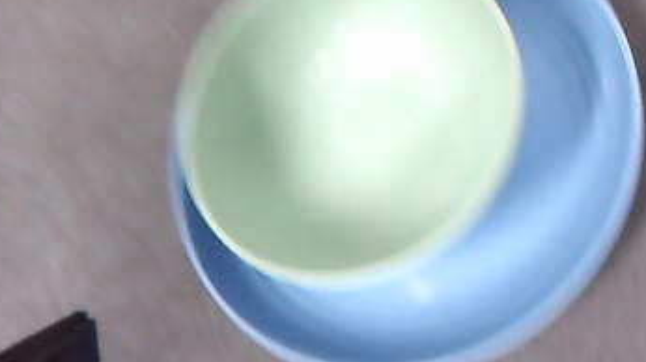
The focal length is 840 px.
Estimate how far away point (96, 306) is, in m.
0.39
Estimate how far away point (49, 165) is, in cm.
42.4
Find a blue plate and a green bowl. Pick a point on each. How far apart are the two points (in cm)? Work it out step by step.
Blue plate: at (430, 323), depth ≈ 33.6 cm
Green bowl: at (350, 105), depth ≈ 36.5 cm
Gap across the image ≈ 9.5 cm
Depth gap = 36.5 - 33.6 = 2.9 cm
Distance = √(gap across the image² + depth gap²) = √(9.5² + 2.9²) = 9.9 cm
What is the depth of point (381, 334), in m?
0.34
